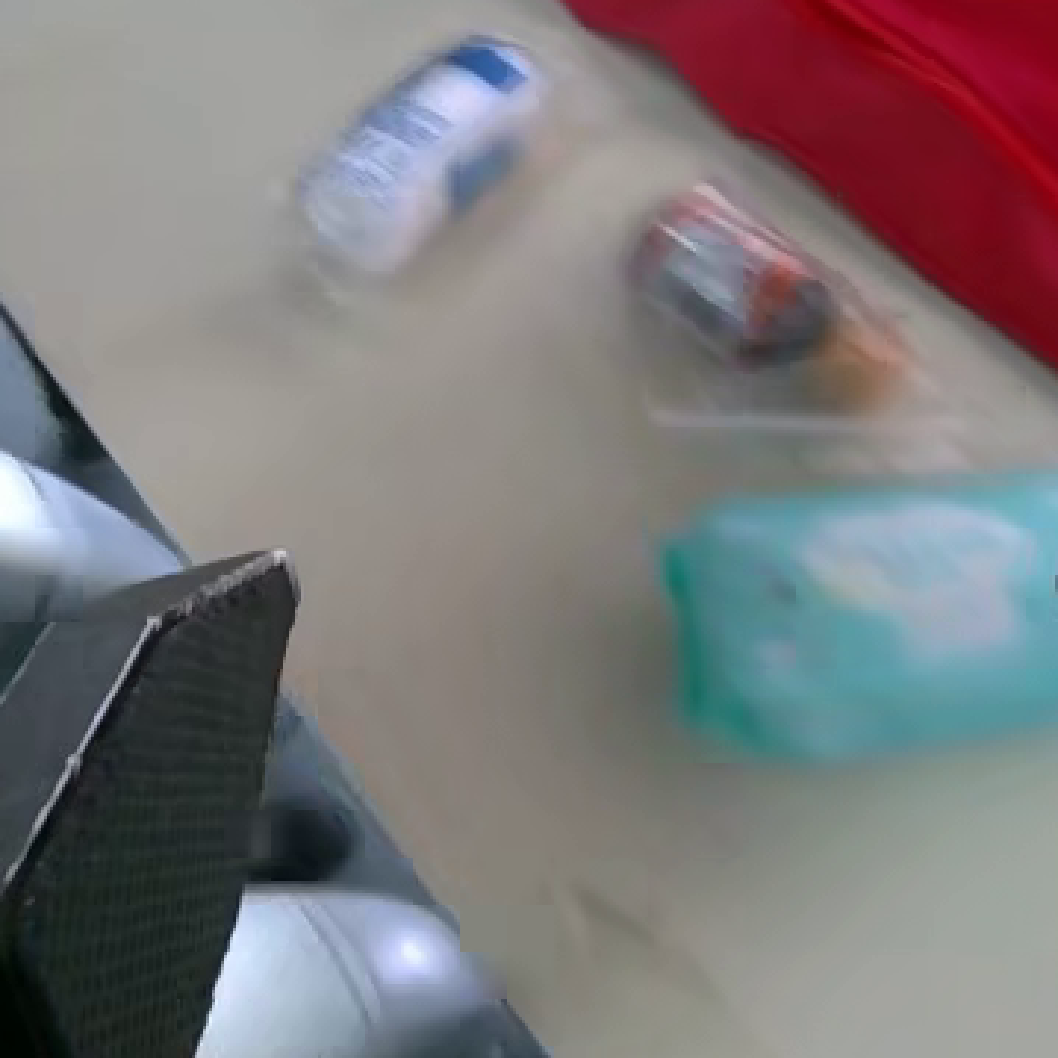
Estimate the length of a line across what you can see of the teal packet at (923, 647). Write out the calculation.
Actual span ≈ 4.7 cm
Opposite edges: (908, 484), (932, 745)
Span in the image = √((932 - 908)² + (745 - 484)²) = 262 px
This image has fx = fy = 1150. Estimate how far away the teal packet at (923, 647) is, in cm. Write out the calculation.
Distance = focal length · actual span / span in the image = 1150 · 4.7 / 262 = 20.6 cm
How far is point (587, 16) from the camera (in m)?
0.303
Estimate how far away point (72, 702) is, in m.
0.068
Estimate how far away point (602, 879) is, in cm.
20.0
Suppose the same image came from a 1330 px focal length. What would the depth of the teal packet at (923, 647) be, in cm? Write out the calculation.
Distance = focal length · actual span / span in the image = 1330 · 4.7 / 262 = 23.9 cm
